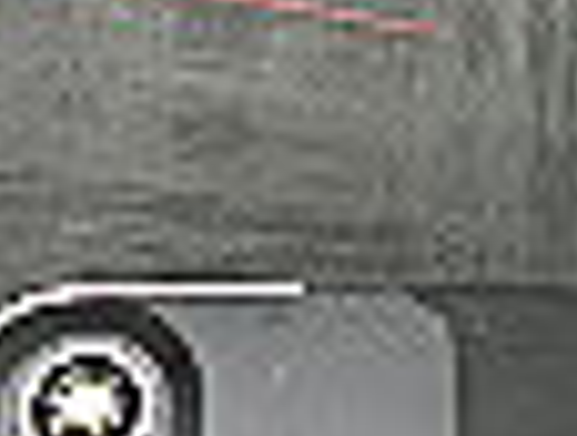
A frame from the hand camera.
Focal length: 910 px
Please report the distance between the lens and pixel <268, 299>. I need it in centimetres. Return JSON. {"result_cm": 44.8}
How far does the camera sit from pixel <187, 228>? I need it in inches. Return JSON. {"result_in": 28.3}
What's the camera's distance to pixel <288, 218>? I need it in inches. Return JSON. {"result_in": 29.0}
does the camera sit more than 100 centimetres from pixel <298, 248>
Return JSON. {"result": false}
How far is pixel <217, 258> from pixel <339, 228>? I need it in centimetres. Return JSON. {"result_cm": 10.0}
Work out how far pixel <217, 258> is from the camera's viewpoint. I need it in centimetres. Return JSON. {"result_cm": 71.9}
